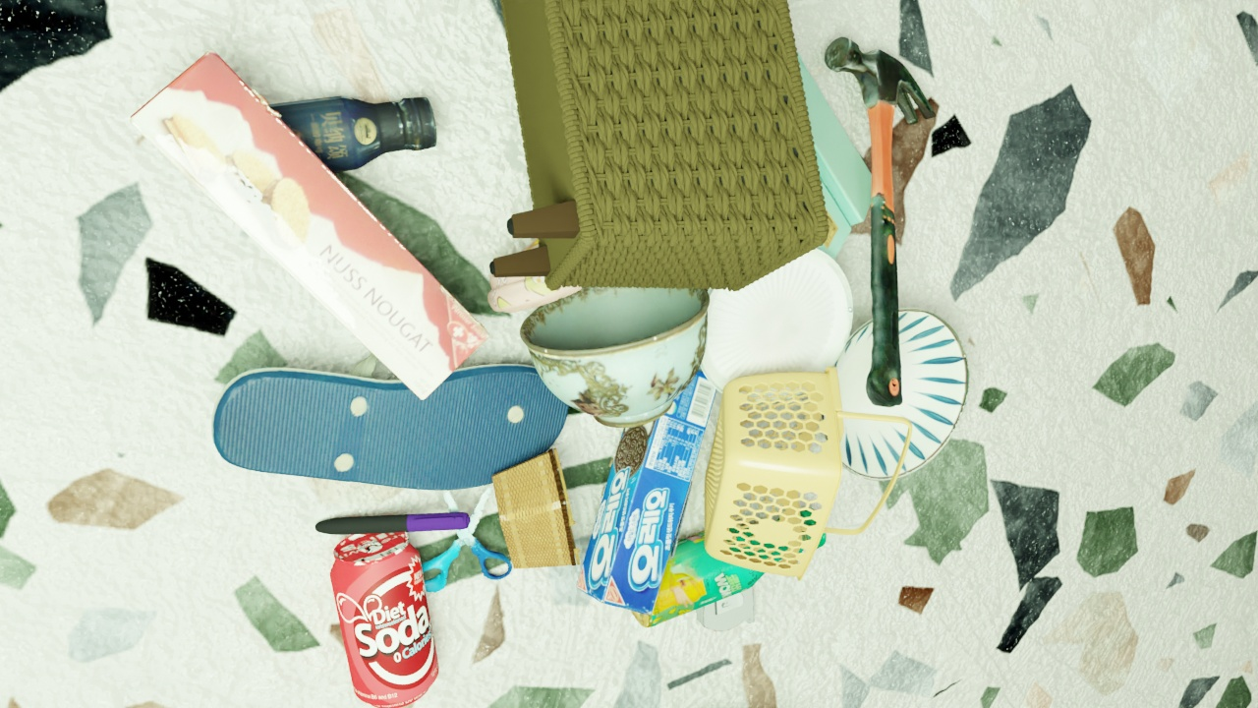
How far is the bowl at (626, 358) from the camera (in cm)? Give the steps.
Opposite edges: (522, 341), (705, 341)
Physical size ≈ 15.6 cm
Size in the image = 705 - 522 = 183 px
Focal length ≈ 900 px
Distance from the camera = focal length · physical size / size in the image = 900 · 15.6 / 183 = 76.7 cm
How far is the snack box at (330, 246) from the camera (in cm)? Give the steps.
Opposite edges: (167, 83), (454, 371)
Physical size ≈ 29.2 cm
Size in the image = √((454 - 167)² + (371 - 83)²) = 407 px
Distance from the camera = focal length · physical size / size in the image = 900 · 29.2 / 407 = 64.6 cm
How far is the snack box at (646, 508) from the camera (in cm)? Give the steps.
Opposite edges: (700, 372), (630, 609)
Physical size ≈ 22.7 cm
Size in the image = √((700 - 630)² + (609 - 372)²) = 247 px
Distance from the camera = focal length · physical size / size in the image = 900 · 22.7 / 247 = 82.7 cm
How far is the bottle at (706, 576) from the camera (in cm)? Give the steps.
Opposite edges: (637, 620), (760, 572)
Physical size ≈ 13.2 cm
Size in the image = √((760 - 637)² + (620 - 572)²) = 132 px
Distance from the camera = focal length · physical size / size in the image = 900 · 13.2 / 132 = 90.0 cm
